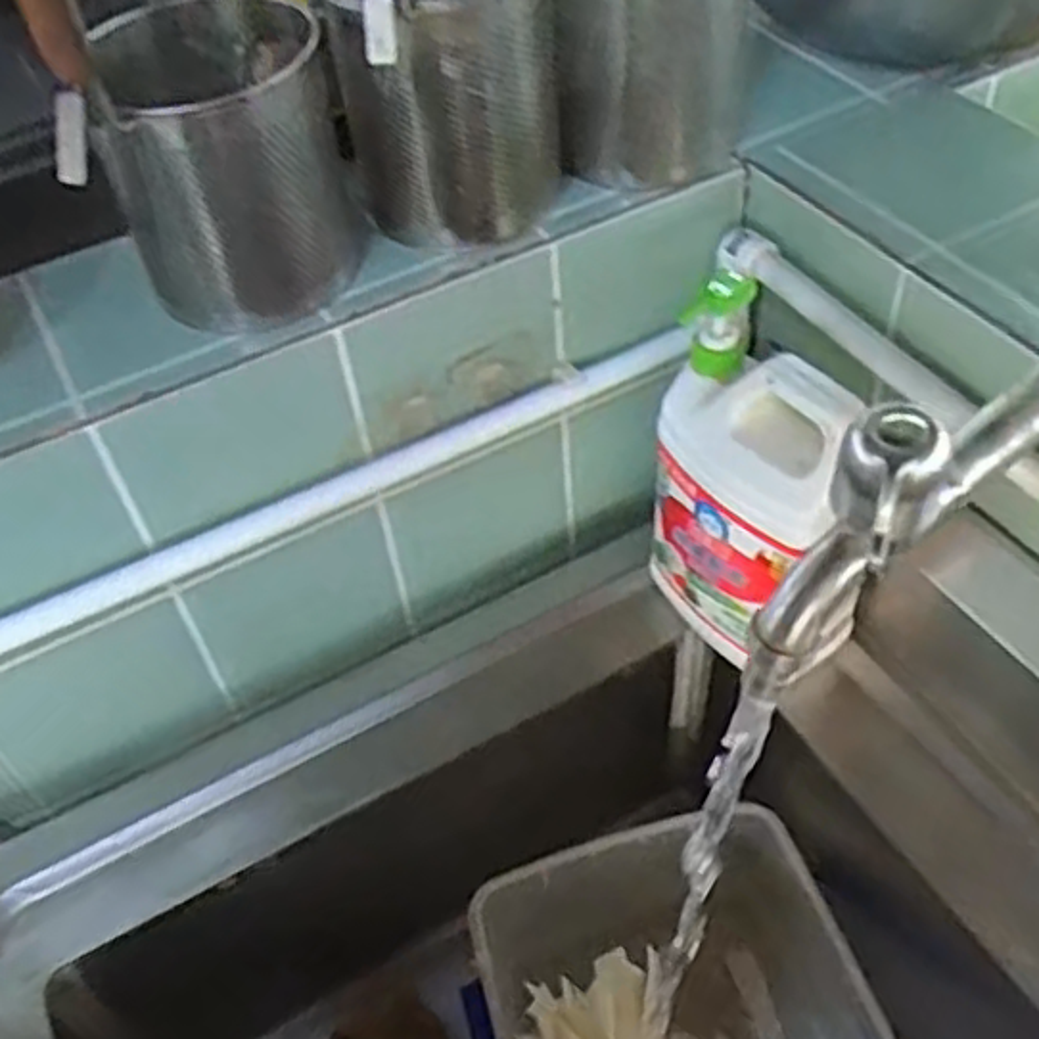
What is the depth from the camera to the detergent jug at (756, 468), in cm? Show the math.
Edges: (756, 284), (672, 608)
Real span parallel to the image plane: about 20.9 cm
Apparent span = sqrt((756 - 672)^2 + (608 - 284)^2) = 335 px
Focal length: about 1080 px
Distance from the camera = focal length * real span / apparent span = 1080 * 20.9 / 335 = 67.4 cm
